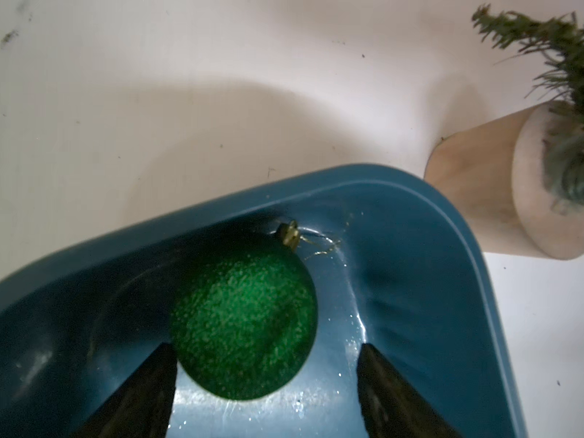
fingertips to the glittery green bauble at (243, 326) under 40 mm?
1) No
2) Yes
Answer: 2
